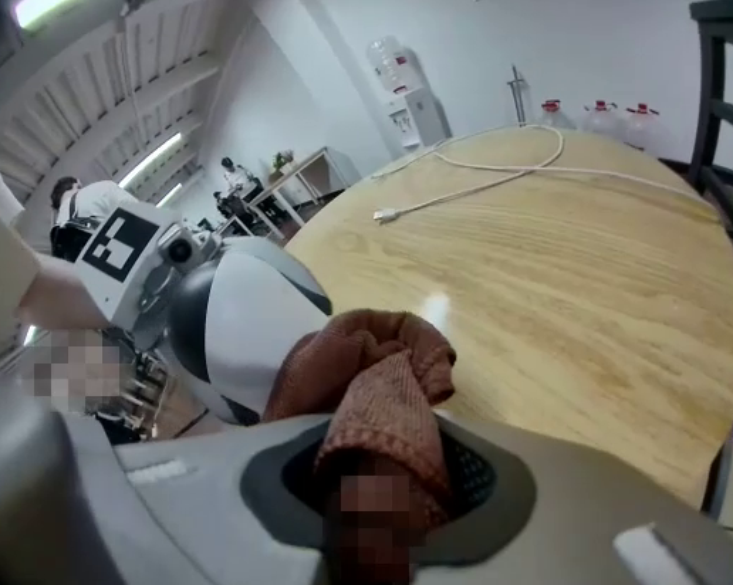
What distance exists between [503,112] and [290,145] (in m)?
2.48

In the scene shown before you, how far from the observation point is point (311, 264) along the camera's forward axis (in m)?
0.30

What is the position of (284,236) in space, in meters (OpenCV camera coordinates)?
(-1.139, -0.777, 2.881)

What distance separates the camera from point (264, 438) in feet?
0.21

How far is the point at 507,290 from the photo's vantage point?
12.3cm

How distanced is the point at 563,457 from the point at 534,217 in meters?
0.18

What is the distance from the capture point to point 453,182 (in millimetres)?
248

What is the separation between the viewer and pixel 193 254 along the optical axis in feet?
0.45

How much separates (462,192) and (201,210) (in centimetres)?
555.1

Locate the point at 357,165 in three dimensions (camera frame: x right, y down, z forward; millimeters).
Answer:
(-120, -1376, 2147)

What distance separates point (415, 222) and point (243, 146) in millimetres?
4006

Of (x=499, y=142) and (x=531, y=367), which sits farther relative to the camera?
(x=499, y=142)

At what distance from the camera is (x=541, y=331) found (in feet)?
0.32

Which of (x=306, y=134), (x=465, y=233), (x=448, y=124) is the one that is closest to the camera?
(x=465, y=233)

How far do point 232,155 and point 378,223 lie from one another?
437.6 centimetres

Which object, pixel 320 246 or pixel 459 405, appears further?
pixel 320 246

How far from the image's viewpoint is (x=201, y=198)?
12.605 ft

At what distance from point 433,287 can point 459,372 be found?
0.07 m

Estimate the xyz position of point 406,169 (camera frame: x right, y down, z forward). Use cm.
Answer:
(7.1, -22.8, 36.2)

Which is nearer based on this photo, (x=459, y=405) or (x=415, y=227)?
(x=459, y=405)

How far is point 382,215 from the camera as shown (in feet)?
0.87

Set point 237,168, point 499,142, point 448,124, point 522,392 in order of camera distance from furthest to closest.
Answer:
point 237,168
point 448,124
point 499,142
point 522,392

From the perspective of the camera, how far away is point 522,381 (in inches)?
3.46
